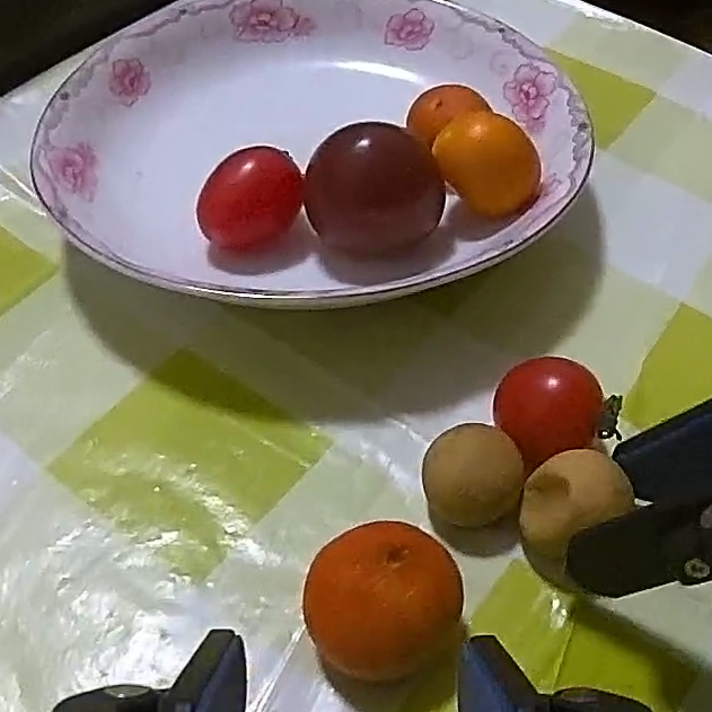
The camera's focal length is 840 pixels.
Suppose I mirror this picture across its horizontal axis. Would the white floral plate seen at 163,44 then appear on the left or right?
left
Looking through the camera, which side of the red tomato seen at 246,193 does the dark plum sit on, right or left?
right
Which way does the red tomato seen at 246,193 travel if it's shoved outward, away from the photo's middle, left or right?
left
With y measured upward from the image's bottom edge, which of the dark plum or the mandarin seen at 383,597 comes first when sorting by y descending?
the dark plum
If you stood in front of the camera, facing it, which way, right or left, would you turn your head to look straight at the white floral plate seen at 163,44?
right
